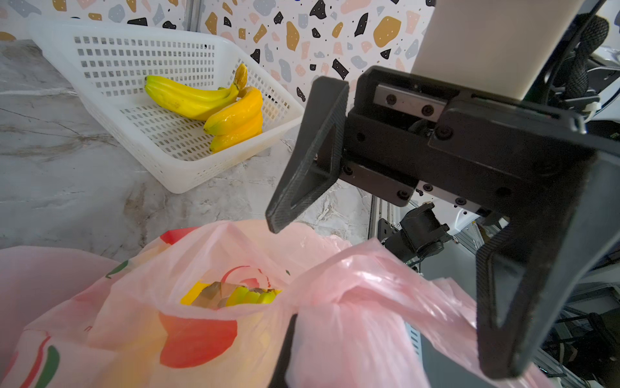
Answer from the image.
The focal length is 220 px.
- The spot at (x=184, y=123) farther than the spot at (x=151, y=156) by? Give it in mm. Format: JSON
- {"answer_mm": 180}
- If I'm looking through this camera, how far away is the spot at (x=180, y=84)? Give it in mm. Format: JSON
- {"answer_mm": 410}
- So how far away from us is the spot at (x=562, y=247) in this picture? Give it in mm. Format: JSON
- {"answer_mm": 72}
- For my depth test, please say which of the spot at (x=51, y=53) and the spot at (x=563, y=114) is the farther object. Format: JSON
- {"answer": "spot at (x=51, y=53)"}
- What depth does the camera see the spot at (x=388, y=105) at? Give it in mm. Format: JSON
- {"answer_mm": 123}
